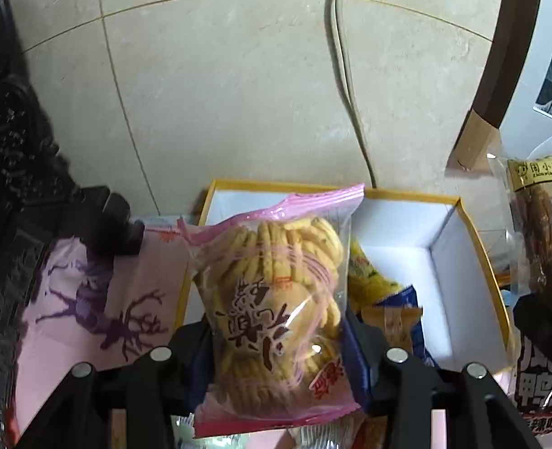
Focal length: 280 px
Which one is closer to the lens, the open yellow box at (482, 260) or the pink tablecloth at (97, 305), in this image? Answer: the open yellow box
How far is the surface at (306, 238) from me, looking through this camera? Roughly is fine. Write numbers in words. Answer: ten centimetres
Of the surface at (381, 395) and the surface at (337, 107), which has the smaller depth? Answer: the surface at (381, 395)
